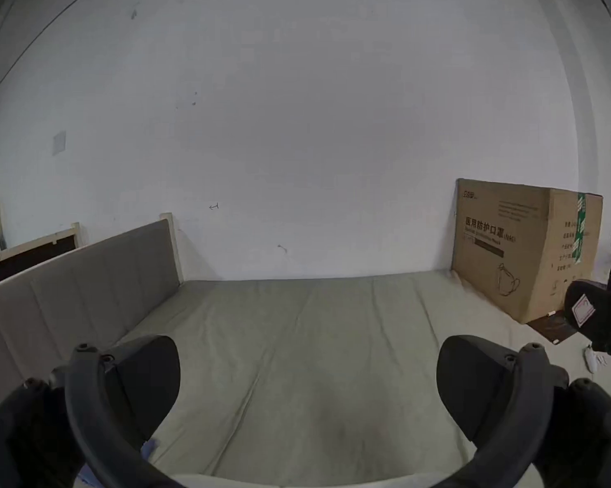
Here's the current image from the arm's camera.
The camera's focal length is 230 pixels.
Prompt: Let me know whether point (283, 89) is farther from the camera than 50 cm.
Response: yes

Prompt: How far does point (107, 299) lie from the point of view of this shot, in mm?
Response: 621 mm

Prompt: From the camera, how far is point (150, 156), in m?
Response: 1.033 m

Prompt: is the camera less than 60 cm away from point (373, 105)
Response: no

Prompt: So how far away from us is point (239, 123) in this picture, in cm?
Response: 99.1 cm

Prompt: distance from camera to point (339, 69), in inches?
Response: 35.5 in

